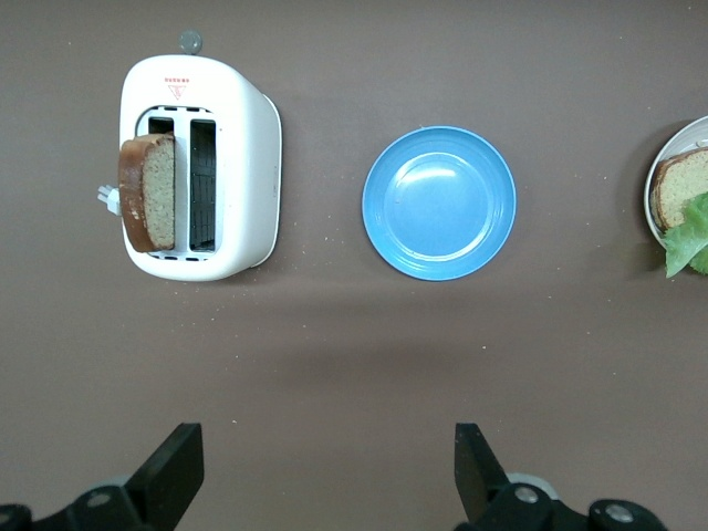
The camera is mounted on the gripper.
I'm the arm. In my wrist camera, how far is the toaster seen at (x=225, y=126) above or below where I'm pointing? Answer: 17.9 cm up
Please report the up or down distance, in the wrist camera image, between the gripper's pointing line and the slice seen at (x=146, y=163). Answer: 13.5 cm up
How far off is the slice seen at (x=146, y=163) from whoever took this picture? Answer: 36.0 cm
Horizontally speaking, is the slice seen at (x=146, y=163) right of the tool tip? Answer: nope
How far forward must the end effector still travel before its fingertips draw even with the toaster? Answer: 26.7 cm
Which direction, left or right, aligns the end effector with the toaster? Answer: left
